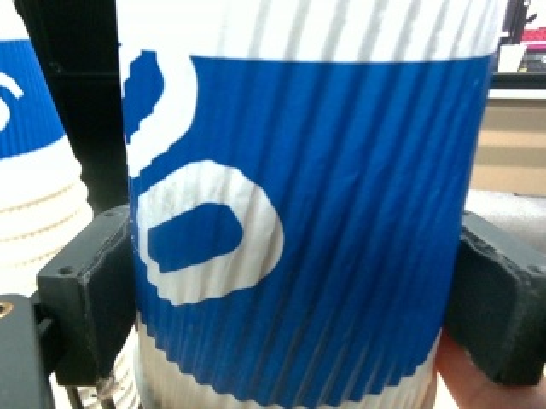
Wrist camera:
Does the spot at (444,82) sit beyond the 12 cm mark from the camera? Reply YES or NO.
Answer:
NO
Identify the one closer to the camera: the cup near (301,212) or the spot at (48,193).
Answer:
The cup near (301,212)
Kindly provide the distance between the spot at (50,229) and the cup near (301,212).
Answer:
18.9 cm
